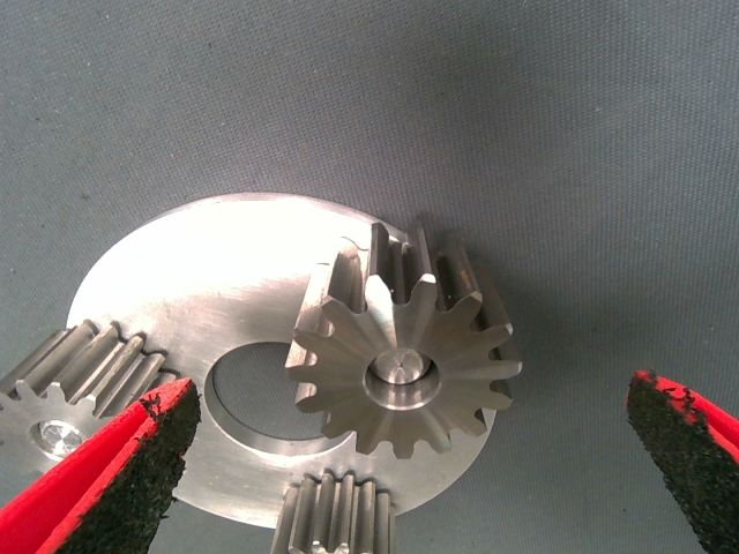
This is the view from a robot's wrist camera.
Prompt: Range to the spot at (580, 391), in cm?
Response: About 14.7 cm

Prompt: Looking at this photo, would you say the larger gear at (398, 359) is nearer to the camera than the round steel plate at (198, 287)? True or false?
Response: True

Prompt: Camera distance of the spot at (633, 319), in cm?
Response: About 13.4 cm

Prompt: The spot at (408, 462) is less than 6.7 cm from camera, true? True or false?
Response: False

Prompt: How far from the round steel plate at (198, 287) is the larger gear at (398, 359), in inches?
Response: About 2.4 in

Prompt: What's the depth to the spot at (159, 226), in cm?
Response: About 11.6 cm

